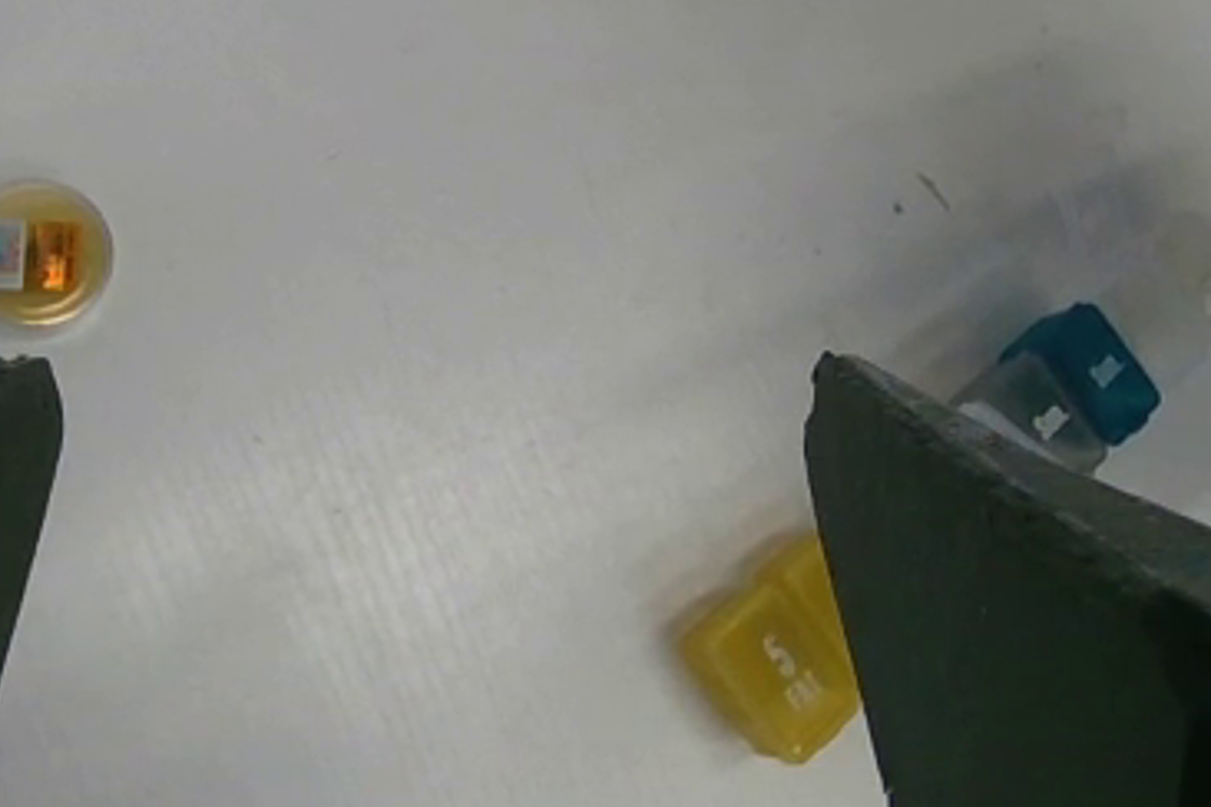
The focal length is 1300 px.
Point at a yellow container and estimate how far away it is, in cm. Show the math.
Location: (769, 659)
Edges: (740, 590), (849, 720)
Size in pixels = sqrt((849 - 740)^2 + (720 - 590)^2) = 170 px
Physical size ≈ 4.2 cm
Depth = focal length * physical size / size in pixels = 1300 * 4.2 / 170 = 32.1 cm
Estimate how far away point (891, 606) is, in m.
0.120
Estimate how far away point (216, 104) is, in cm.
36.6
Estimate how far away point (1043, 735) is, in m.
0.090
